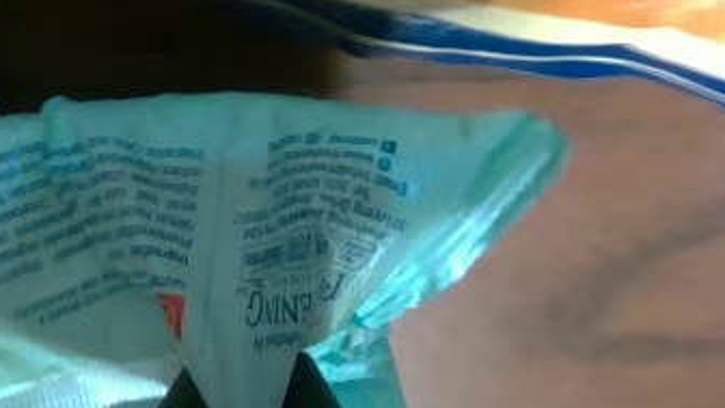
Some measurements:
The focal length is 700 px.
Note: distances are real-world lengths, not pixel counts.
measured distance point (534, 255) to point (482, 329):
19mm
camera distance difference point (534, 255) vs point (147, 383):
57mm
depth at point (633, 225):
153mm
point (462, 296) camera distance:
150mm
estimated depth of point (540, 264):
151mm
